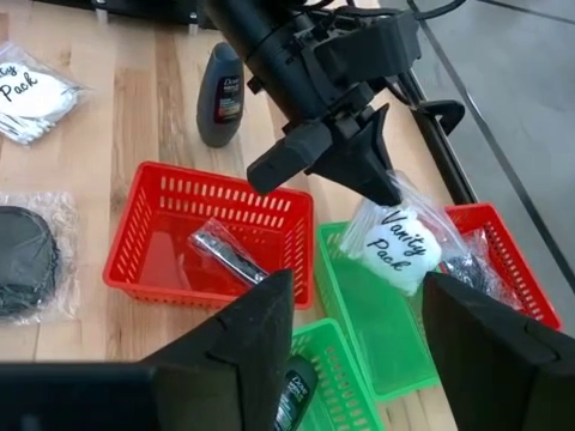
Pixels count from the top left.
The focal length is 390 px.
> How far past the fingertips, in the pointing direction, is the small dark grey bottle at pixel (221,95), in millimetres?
293 millimetres
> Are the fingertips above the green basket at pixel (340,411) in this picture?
yes
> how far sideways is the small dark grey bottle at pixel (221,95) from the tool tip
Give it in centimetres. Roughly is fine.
left 11 centimetres
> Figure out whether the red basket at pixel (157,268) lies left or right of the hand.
left
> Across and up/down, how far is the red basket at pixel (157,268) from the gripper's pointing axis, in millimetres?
left 153 millimetres, down 103 millimetres
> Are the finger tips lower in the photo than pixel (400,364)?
no
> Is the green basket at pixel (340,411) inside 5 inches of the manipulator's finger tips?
no
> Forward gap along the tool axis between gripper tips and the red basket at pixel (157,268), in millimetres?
202 millimetres
